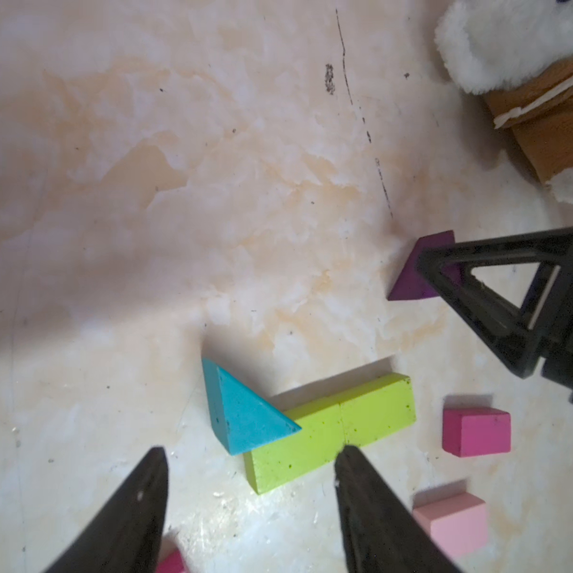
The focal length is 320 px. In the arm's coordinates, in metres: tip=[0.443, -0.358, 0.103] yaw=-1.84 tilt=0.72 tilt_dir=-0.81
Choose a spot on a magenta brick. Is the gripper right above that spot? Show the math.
Magenta brick: pixel (477, 428)
Where the gripper would land: (186, 405)
Gap right in the image ≈ 0.216 m
Gap up in the image ≈ -0.033 m
Image right, in the arm's axes = (cos(yaw), sin(yaw)) = (cos(-1.84), sin(-1.84)) = (-0.266, -0.964)
Image up, in the arm's axes = (-sin(yaw), cos(yaw)) = (0.964, -0.266)
Move = gap right × image right + gap up × image up = 0.216 × (-0.266, -0.964) + (-0.033) × (0.964, -0.266) = (-0.089, -0.199) m
Goal = tip + move = (0.443, -0.358) + (-0.089, -0.199) = (0.354, -0.557) m
Length of the move = √((-0.089)² + (-0.199)²) = 0.218 m
Lined up (within 0.02 m)? 0.218 ≥ 0.02, so no
